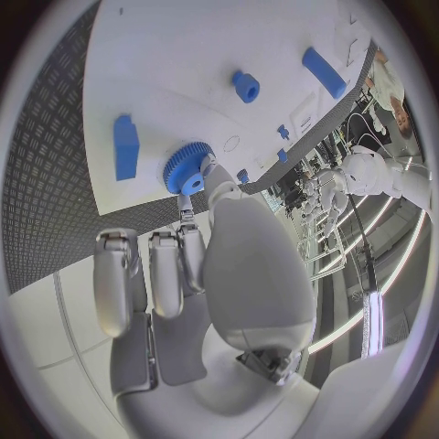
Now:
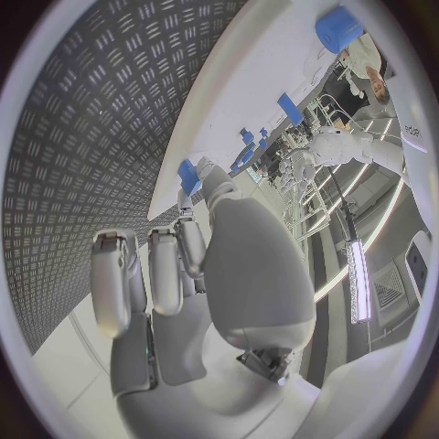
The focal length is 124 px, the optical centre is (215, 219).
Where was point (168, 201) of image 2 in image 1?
[117, 188]
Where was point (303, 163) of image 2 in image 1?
[332, 187]
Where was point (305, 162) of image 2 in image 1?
[335, 187]
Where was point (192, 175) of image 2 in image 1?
moved
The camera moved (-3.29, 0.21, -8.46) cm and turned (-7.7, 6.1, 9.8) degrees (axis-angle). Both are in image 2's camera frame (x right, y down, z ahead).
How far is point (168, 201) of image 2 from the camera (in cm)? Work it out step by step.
Match in image 1: (117, 188)
Lens distortion: too large to triangulate
Depth ≈ 15.8 cm
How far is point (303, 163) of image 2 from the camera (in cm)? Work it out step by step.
Match in image 1: (332, 187)
Lens distortion: too large to triangulate
Depth ≈ 31.2 cm
